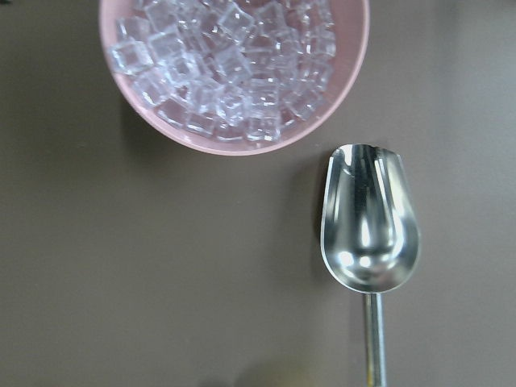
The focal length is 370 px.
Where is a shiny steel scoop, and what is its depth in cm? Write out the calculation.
Pixel: (369, 233)
Edge pixels: (326, 265), (414, 265)
Apparent size = 414 − 326 = 88 px
True size ≈ 8.6 cm
Distance from the camera = focal length × true size ÷ apparent size = 370 × 8.6 ÷ 88 = 36.2 cm
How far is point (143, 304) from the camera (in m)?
0.394
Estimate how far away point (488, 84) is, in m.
0.393
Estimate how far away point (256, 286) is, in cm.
40.1
